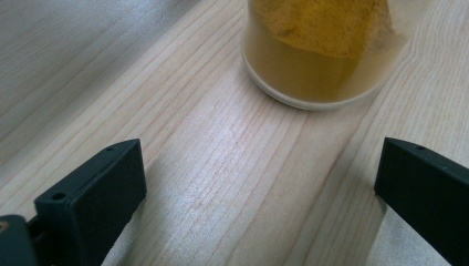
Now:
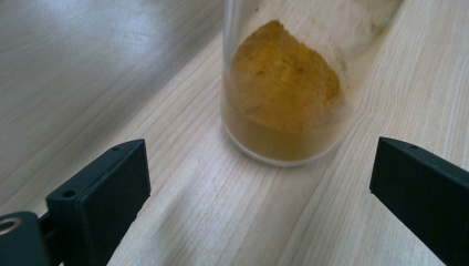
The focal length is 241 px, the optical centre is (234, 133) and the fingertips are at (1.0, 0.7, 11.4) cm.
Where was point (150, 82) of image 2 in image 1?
[158, 20]
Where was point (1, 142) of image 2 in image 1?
out of view
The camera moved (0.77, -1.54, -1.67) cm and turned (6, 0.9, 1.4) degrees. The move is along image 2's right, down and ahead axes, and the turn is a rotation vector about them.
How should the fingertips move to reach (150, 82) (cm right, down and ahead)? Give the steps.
Same point in image 1: (158, 20)
Lens distortion: small
Without the rotation = (158, 20) rotated by (-6, -0.9, -1.4) degrees = (155, 51)
Shift in y = 51 - 82 = -31 px
Pixels from centre = 51 - 133 = -82 px
Depth = (focal length * move down - pixels from centre * move ahead) / shift = (241 * (-1.54) - (-82) * (-1.67)) / (-31) = (-371.14 - 136.94) / (-31) = -508.08 / (-31) = 16.4 cm
Right of the camera = (x - centre x) * depth / focal length = (150 - 234) * 16.4 / 241 = -5.7 cm
Down from the camera = (y - centre y) * depth / focal length = (82 - 133) * 16.4 / 241 = -3.5 cm
From the fingertips = (right, down, depth) - fingertips = (-5.7, -3.5, 16.4) - (1.0, 0.7, 11.4) = (-6.7, -4.2, 5.0) cm
Between the fingers? no
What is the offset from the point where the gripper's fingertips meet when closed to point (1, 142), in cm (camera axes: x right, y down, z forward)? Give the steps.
Same point in image 1: out of view, so can't triangulate
Depth by eye ~ 14.0 cm
Right of the camera ~ -13.7 cm
Down from the camera ~ 0.5 cm
From the fingertips = (right, down, depth) - fingertips = (-13.7, 0.5, 14.0) - (1.0, 0.7, 11.4) = (-14.7, -0.2, 2.6) cm
Between the fingers? no
